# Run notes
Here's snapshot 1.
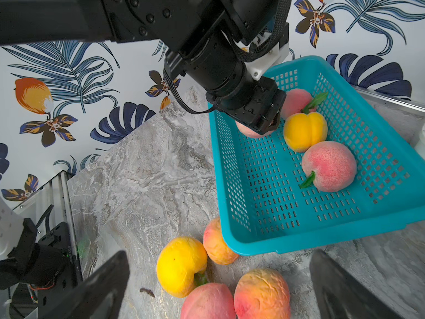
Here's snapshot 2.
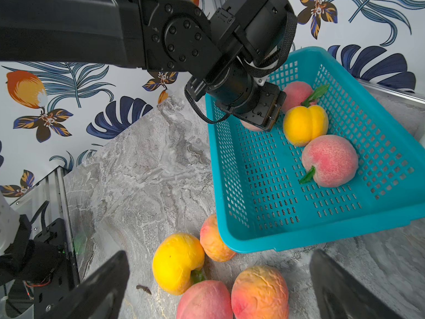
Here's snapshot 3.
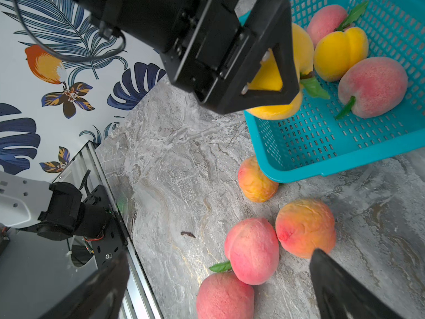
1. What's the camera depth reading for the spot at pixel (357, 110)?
0.271 metres
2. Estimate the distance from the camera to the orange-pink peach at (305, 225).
0.214 metres
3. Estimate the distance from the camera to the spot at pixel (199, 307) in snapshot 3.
0.233 metres
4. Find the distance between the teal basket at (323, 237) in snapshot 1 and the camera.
0.205 metres
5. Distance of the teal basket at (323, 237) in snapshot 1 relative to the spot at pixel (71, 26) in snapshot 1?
0.311 metres
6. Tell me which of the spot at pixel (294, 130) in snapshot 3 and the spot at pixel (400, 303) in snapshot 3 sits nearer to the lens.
The spot at pixel (400, 303) in snapshot 3
